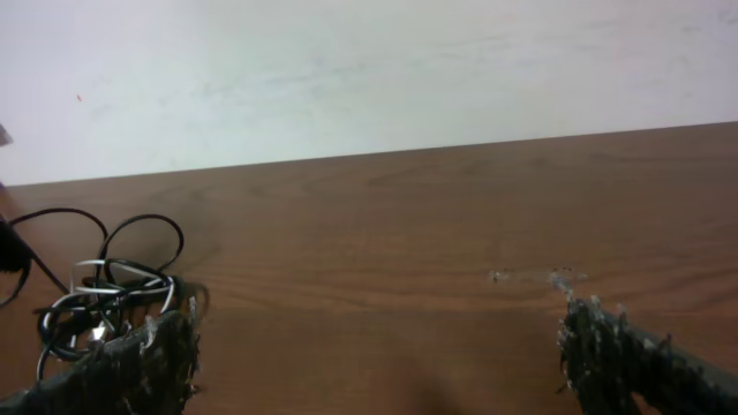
measured depth of the surface at <444, 380>: 26cm.
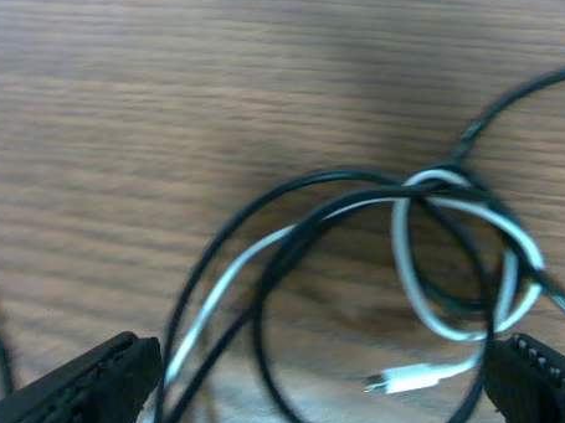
measured depth of the surface at <134, 247>: 18cm.
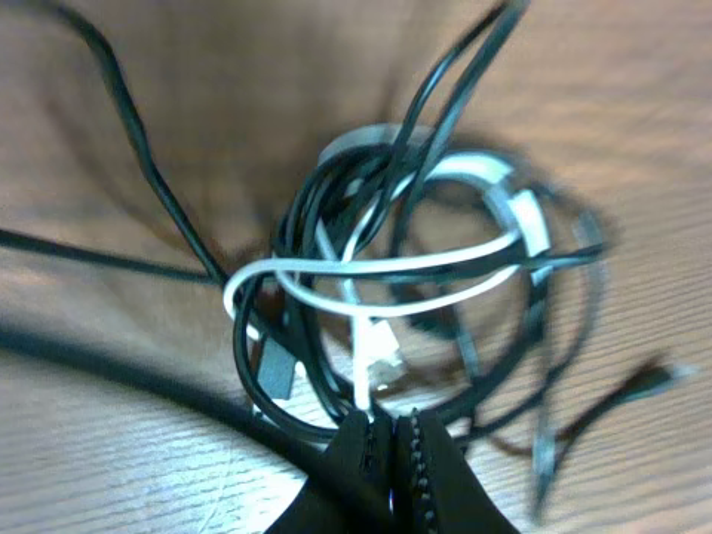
measured depth of the surface at <543, 333>: 21cm.
